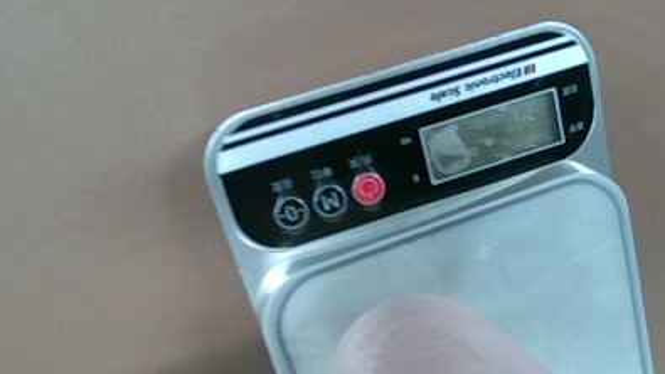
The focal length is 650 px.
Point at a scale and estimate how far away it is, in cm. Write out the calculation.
Pixel: (448, 172)
Edges: (259, 321), (632, 238)
Size in the image = √((632 - 259)² + (321 - 238)²) = 382 px
True size ≈ 15.2 cm
Distance from the camera = focal length · true size / size in the image = 650 · 15.2 / 382 = 25.9 cm
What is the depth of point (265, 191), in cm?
23.3
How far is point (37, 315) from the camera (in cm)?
24.4
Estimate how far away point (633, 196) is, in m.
0.287
